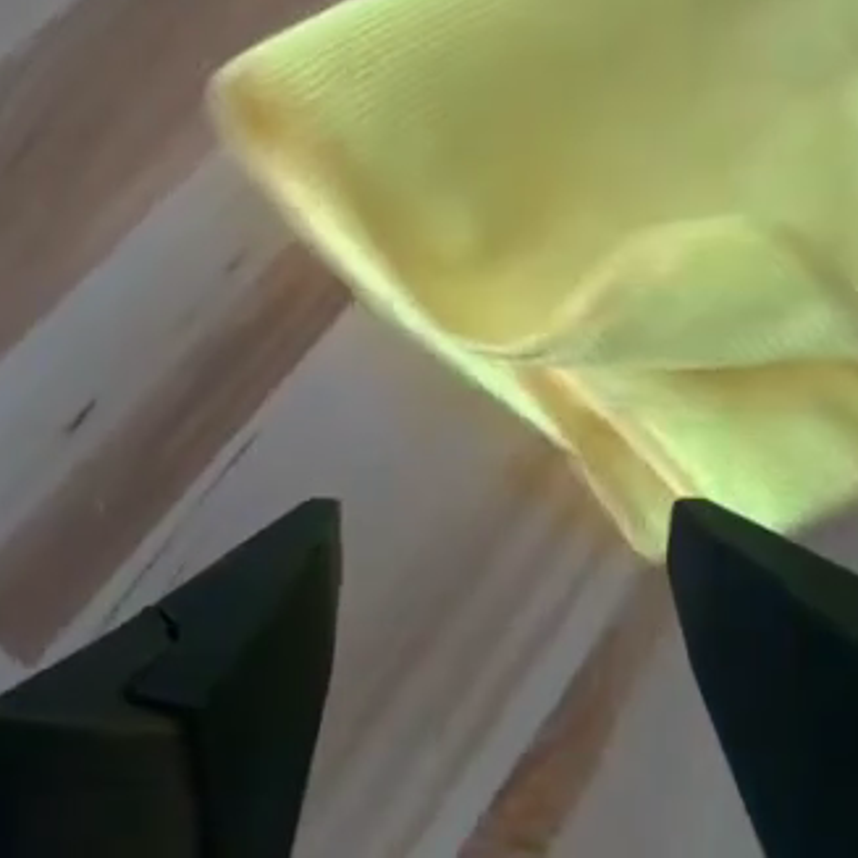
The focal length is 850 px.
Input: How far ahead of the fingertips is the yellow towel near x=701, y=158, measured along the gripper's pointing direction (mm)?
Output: 110 mm
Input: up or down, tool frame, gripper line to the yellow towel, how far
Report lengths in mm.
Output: Up 39 mm
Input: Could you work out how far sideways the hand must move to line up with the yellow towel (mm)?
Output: Right 51 mm
